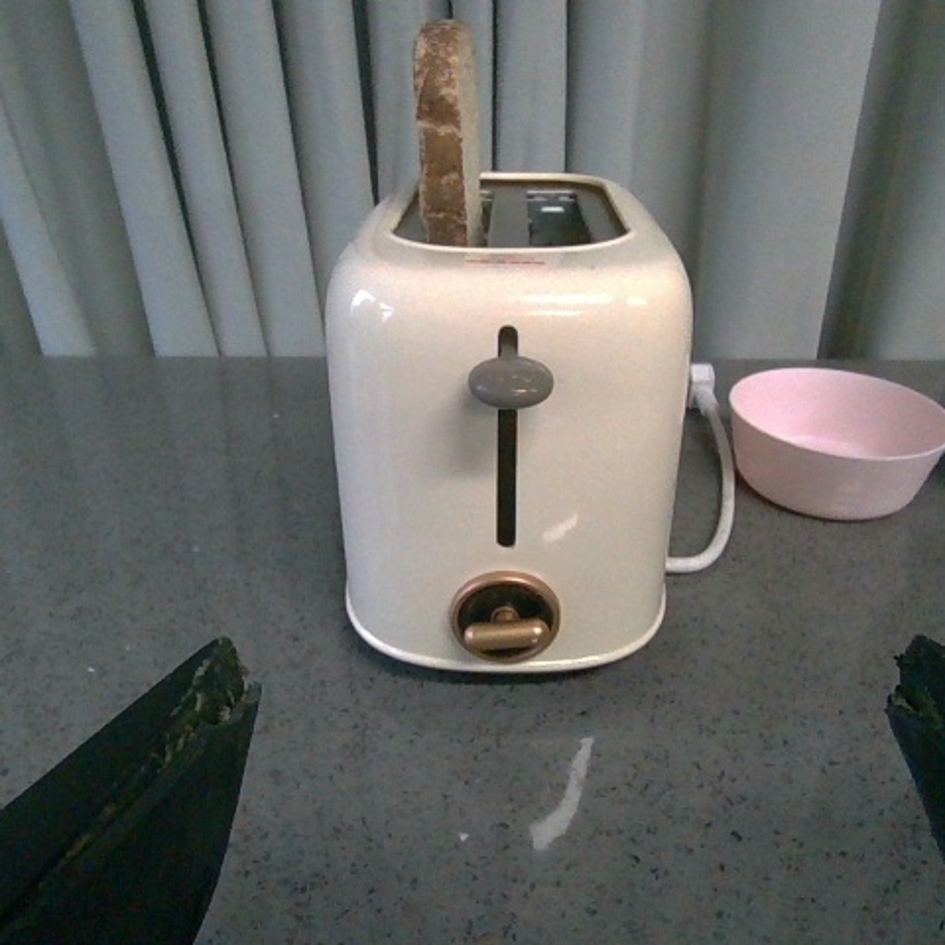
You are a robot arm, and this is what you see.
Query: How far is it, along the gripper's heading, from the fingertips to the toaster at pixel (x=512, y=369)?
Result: 128 mm
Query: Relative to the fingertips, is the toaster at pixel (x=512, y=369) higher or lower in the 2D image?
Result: higher
